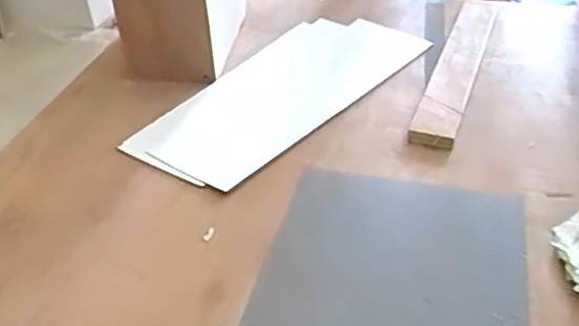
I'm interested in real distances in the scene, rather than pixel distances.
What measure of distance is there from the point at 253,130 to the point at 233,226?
0.466 m

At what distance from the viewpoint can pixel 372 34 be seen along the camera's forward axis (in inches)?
43.34

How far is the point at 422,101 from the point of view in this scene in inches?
35.01

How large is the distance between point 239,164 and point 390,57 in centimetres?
34.2

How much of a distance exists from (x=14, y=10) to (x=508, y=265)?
1197mm

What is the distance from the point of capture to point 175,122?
1201 mm

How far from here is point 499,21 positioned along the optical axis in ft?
3.497

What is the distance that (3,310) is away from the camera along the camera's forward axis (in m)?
0.677

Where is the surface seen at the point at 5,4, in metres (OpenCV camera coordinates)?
(-0.622, -0.347, 1.378)

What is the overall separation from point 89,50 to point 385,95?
763 millimetres

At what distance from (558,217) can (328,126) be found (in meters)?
0.325

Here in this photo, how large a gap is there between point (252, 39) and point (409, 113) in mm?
359

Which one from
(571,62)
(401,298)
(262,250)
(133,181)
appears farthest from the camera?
(571,62)

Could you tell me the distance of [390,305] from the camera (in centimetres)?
63.5

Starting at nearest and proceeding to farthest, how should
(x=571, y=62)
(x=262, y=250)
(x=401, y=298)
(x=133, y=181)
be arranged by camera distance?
(x=401, y=298) < (x=262, y=250) < (x=133, y=181) < (x=571, y=62)

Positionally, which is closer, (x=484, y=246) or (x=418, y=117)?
(x=484, y=246)

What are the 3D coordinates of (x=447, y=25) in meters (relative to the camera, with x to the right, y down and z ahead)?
(0.283, -0.245, 1.124)

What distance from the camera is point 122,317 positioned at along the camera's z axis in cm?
65.2

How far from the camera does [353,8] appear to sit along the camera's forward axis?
3.825 feet

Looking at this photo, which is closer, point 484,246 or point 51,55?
point 484,246

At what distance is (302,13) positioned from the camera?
3.907 feet

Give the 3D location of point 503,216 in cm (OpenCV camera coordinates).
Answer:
(24.5, 6.2, 71.7)
